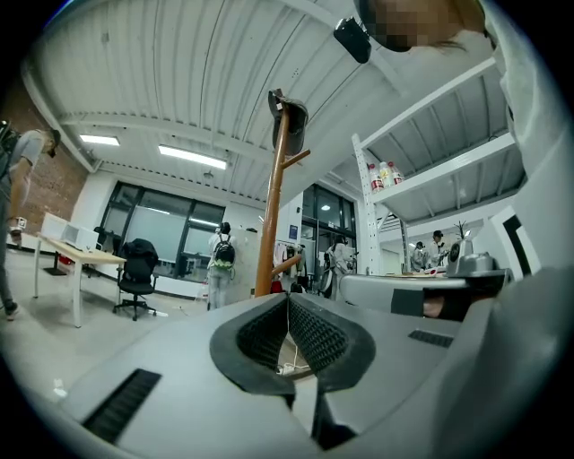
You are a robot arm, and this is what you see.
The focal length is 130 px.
[request] Give an estimate of the distance between the surface at 350,193 and the surface at 313,245. Report lengths in metres.
[reply] 3.42 m
[request] Estimate, in the real 3D scene, the distance from the surface at 314,149 to the surface at 213,261. Report lengths in metres.
[reply] 2.51 m
[request] Determine whether the surface at 200,118 is positioned at a distance of less than 0.78 m from the camera. Return a boolean.
[reply] False
[request] Relative to the camera, is the surface at 340,186 farther off than the surface at 294,130? Return a boolean.
[reply] True
[request] Which has the larger depth value, the surface at 313,245 or the surface at 213,261?
[reply] The surface at 313,245
[request] i need the depth for the surface at 314,149
Report lengths in metres.
[reply] 2.04 m
[request] Give me the range from the camera to the surface at 350,193. Report lengths in metres.
[reply] 6.09 m
